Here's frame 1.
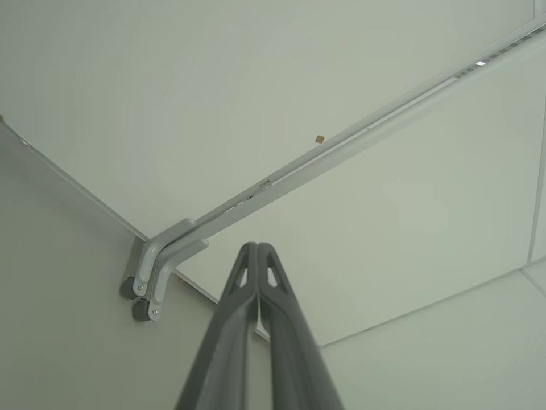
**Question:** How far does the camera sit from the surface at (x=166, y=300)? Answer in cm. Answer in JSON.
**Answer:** {"value_cm": 80.5}

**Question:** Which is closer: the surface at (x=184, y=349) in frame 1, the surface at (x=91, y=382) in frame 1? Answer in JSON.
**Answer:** {"value": "surface at (x=91, y=382) in frame 1"}

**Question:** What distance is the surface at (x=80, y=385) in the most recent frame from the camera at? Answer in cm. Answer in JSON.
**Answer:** {"value_cm": 50.3}

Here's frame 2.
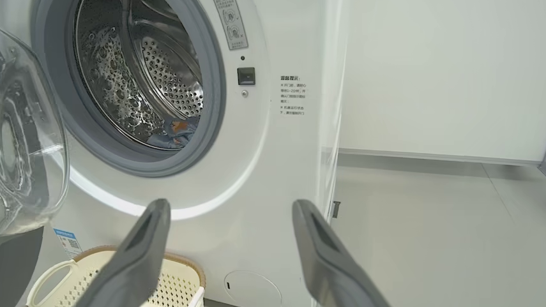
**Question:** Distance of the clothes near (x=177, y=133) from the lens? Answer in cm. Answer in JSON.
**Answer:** {"value_cm": 57.8}

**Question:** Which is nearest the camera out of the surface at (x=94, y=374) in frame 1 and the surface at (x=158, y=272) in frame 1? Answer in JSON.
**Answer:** {"value": "surface at (x=94, y=374) in frame 1"}

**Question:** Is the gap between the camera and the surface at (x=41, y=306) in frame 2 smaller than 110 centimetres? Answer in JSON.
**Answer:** {"value": true}

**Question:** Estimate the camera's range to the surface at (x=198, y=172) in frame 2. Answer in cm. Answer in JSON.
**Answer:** {"value_cm": 46.4}

